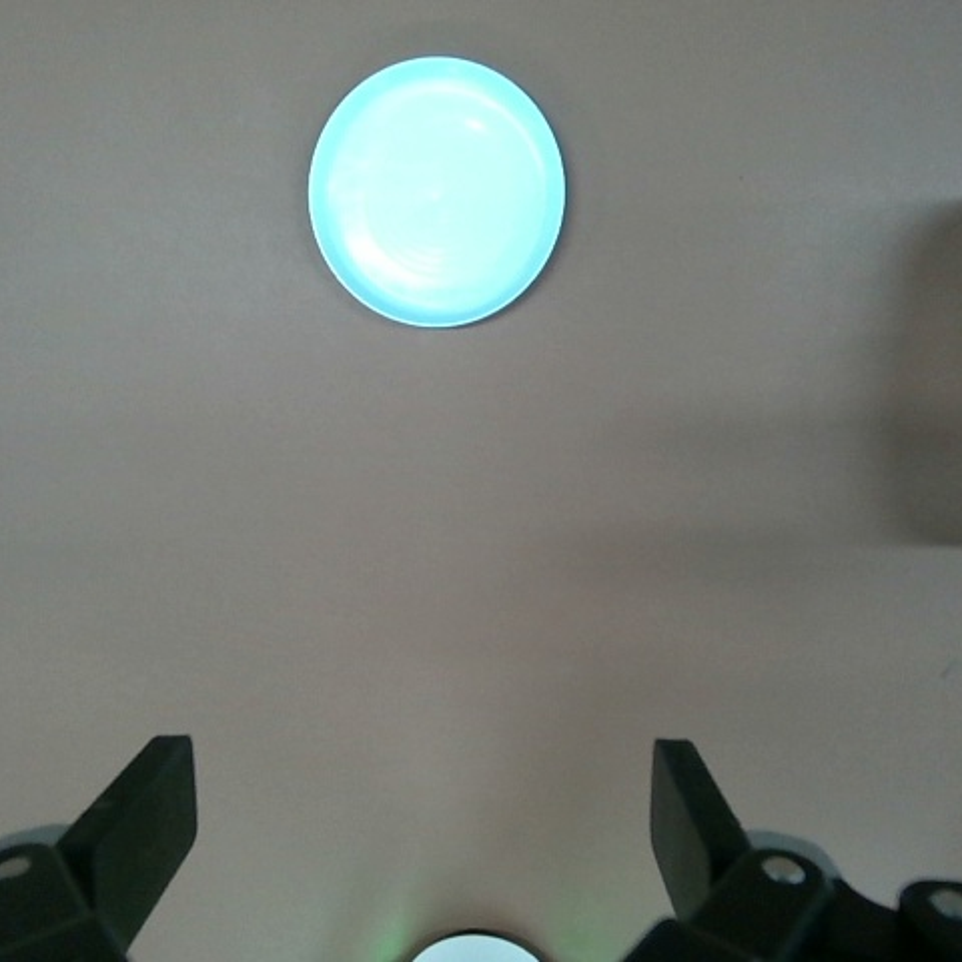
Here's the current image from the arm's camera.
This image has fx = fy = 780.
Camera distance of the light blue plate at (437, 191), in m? 0.566 m
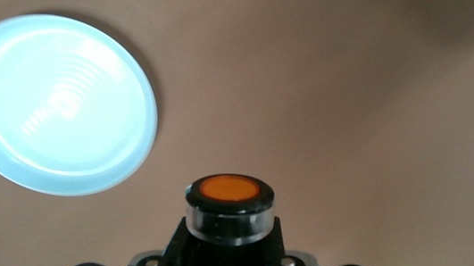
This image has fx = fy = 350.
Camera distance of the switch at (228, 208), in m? 0.128 m
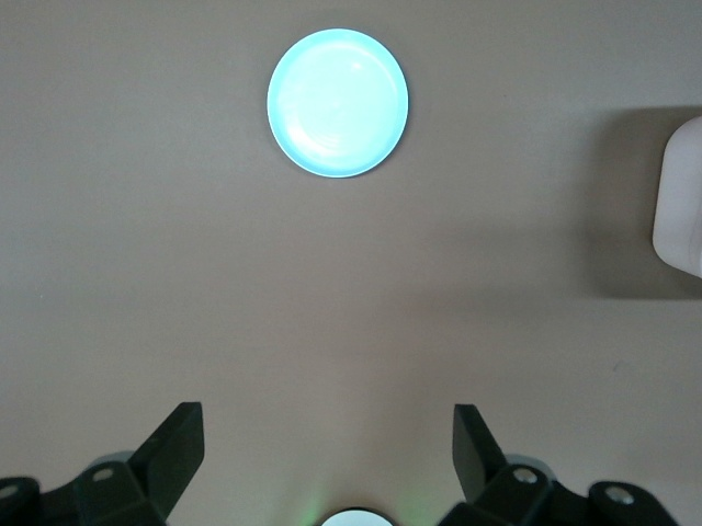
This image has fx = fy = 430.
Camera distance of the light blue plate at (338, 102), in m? 0.562 m
